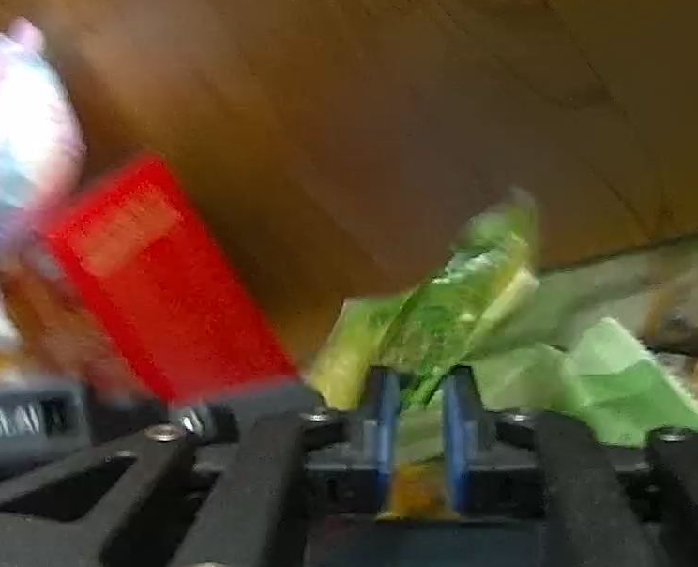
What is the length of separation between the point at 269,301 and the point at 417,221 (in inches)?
5.90

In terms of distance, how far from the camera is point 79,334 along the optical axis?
0.410 m

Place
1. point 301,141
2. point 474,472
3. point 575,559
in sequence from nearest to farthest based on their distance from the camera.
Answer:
1. point 575,559
2. point 474,472
3. point 301,141

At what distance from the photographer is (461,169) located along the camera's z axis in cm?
32.2

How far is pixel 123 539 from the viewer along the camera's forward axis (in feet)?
0.225

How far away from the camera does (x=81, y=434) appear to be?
137 millimetres

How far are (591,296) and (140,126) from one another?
0.341m

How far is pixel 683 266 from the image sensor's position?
194mm

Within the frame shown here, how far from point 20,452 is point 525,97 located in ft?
0.760

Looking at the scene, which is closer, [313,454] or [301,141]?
[313,454]

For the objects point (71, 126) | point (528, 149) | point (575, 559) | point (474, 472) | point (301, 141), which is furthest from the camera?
point (71, 126)

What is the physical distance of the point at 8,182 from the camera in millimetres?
405

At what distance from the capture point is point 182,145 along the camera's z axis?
17.22 inches

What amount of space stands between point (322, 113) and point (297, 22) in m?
0.050

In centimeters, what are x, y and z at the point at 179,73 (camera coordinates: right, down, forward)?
(-10.4, -12.4, 40.1)

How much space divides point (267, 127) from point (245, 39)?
51mm

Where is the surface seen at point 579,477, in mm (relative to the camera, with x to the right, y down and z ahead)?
(27, 23, 78)

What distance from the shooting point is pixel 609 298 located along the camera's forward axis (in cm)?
20.8

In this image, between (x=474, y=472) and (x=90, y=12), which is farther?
(x=90, y=12)

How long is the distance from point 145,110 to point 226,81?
0.088m

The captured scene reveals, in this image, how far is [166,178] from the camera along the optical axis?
0.410 m

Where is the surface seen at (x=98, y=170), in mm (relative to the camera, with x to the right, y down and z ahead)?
(-188, -81, 497)

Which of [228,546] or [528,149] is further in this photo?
[528,149]
